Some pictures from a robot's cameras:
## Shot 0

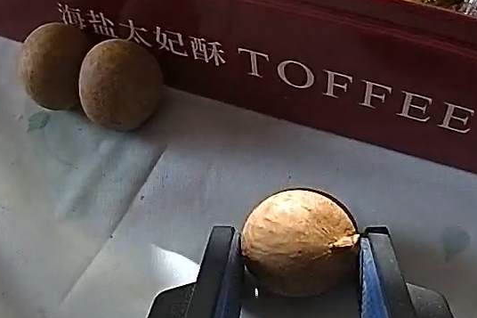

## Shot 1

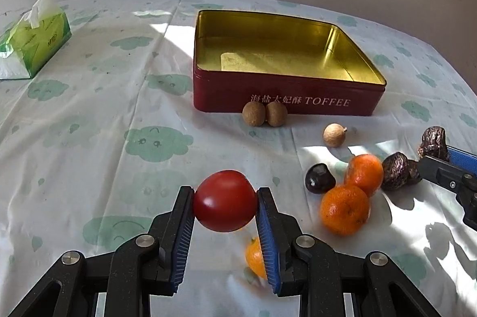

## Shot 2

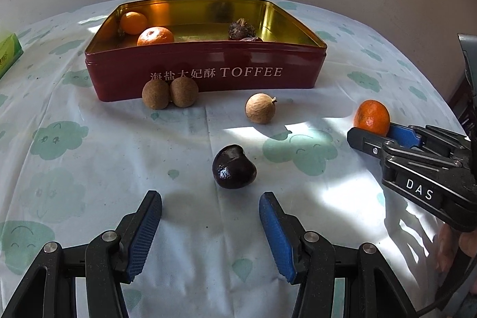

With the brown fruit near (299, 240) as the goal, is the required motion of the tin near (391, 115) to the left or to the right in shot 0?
left
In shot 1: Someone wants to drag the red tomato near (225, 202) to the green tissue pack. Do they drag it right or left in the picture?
left
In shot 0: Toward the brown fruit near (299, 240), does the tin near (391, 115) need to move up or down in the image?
down
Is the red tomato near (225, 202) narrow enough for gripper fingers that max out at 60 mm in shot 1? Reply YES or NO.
YES
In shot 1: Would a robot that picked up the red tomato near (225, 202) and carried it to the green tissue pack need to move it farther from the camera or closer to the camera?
farther
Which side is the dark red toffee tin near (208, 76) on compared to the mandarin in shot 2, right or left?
left
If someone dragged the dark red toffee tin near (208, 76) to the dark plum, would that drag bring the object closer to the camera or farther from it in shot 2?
closer
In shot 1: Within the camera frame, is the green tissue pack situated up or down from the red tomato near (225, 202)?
up
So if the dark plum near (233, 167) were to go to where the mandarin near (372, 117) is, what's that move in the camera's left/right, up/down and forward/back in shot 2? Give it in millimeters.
right 125 mm, up 35 mm, forward 19 mm
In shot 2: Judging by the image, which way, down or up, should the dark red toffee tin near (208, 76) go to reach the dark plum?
down
